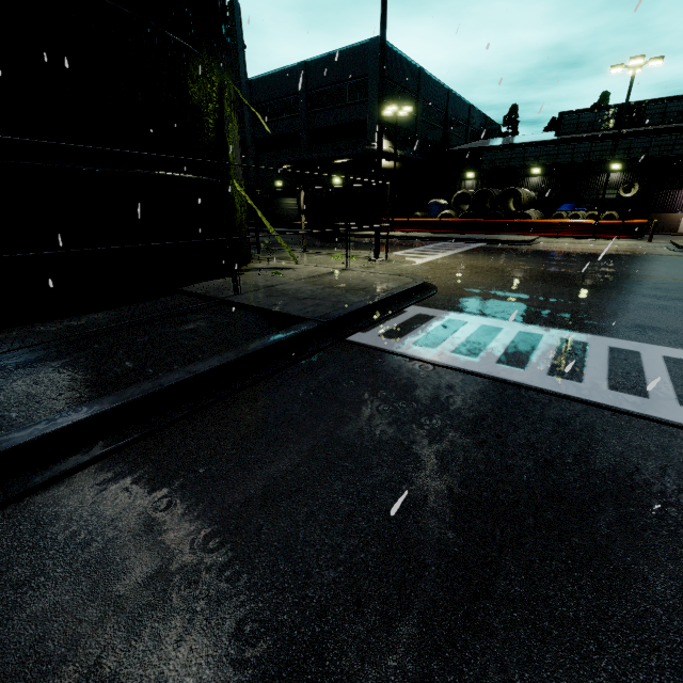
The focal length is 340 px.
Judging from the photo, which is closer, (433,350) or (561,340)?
(433,350)

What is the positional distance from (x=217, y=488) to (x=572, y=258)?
60.5ft

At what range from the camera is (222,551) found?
2.40m

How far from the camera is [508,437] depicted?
3574mm

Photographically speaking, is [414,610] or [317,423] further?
[317,423]

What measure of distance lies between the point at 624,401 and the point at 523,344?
195 centimetres

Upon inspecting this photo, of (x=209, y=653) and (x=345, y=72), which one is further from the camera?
(x=345, y=72)

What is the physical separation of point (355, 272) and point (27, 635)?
10.5 metres

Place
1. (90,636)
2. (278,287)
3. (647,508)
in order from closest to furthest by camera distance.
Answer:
(90,636), (647,508), (278,287)

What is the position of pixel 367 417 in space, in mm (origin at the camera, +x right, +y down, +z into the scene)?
(300, 875, 3918)

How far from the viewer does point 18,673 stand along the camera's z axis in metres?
1.77

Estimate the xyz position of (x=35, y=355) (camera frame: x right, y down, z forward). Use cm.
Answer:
(-479, 23, 535)

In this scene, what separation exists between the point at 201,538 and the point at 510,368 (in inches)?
178

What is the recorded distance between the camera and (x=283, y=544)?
2.44 m

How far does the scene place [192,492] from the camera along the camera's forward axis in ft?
9.50

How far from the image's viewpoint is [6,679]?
1.75m

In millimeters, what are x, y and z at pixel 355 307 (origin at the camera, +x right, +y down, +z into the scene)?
(304, -709, 7207)

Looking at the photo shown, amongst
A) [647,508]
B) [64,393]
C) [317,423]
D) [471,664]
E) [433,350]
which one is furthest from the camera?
[433,350]

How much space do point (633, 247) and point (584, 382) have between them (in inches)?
878

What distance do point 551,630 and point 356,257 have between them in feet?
49.4

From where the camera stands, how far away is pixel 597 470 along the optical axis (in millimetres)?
3115

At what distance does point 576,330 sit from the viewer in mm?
6672

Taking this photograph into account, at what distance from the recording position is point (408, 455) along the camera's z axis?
3320mm
